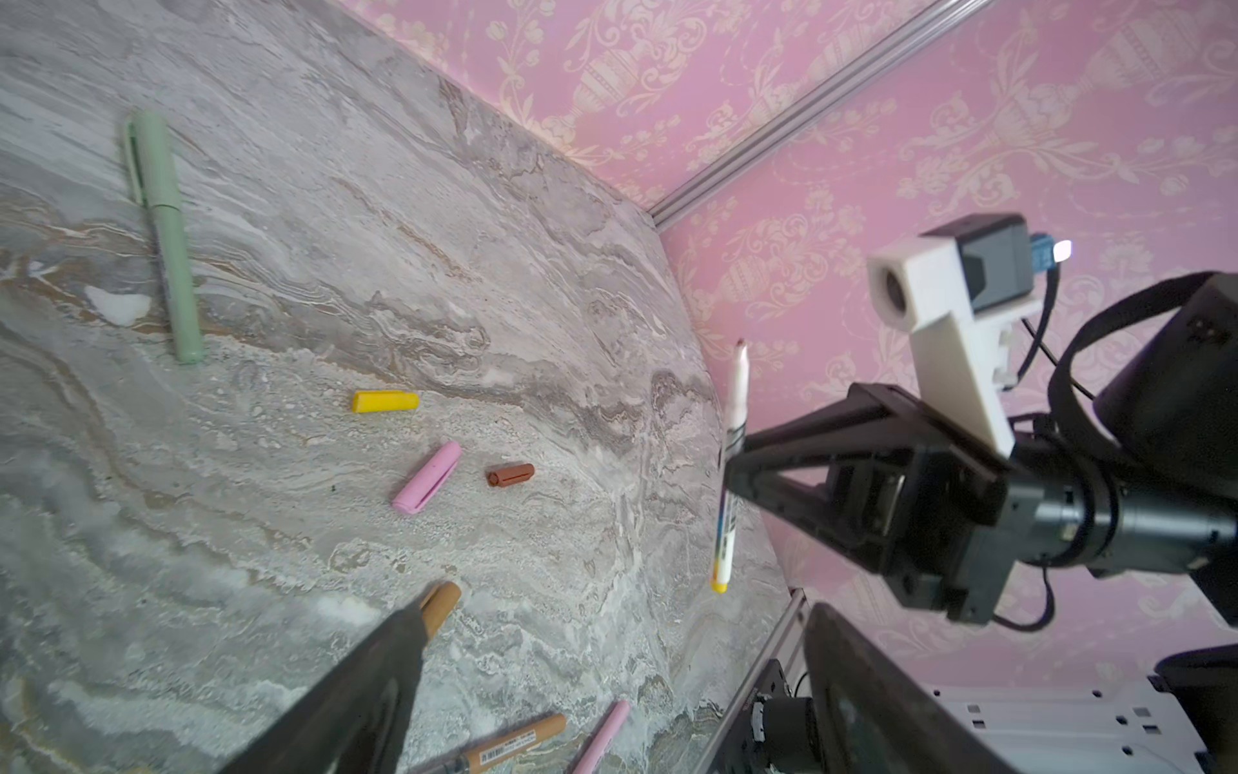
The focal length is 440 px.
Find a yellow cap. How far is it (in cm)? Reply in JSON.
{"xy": [371, 398], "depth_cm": 27.9}
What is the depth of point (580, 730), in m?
0.320
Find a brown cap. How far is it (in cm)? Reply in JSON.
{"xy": [513, 474], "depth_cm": 34.7}
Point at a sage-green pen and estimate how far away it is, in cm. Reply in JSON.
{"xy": [148, 143], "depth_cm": 23.4}
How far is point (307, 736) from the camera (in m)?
0.063
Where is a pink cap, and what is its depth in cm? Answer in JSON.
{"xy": [414, 495], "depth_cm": 27.6}
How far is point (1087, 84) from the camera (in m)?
0.583
